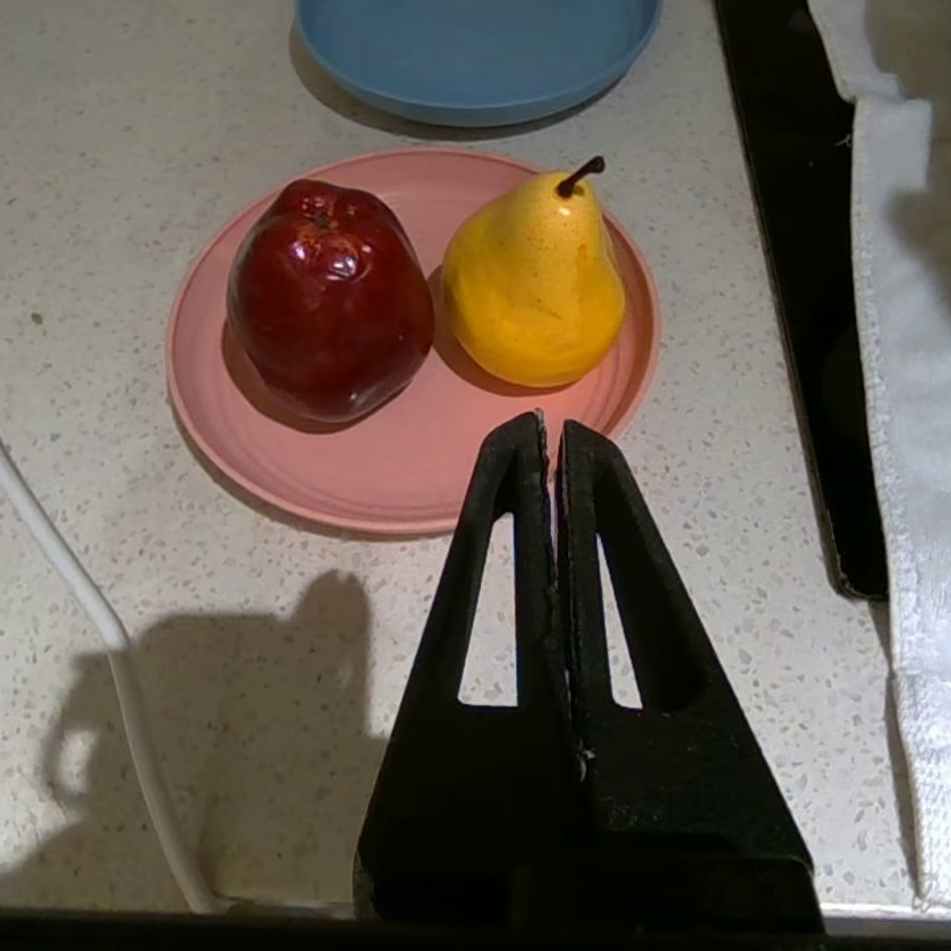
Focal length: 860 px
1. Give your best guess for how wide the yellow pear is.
6.5 centimeters.
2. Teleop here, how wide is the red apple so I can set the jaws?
6.8 centimeters.
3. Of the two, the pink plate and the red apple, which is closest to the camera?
The red apple.
